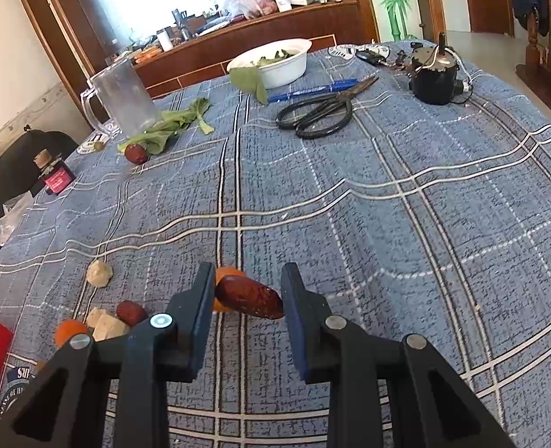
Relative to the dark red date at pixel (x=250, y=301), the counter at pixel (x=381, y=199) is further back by 81 mm.
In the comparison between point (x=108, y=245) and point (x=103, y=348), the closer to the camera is point (x=103, y=348).
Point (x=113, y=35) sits 966 mm from the camera.
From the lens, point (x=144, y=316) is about 175 mm away.
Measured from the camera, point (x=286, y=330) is 153 mm away.
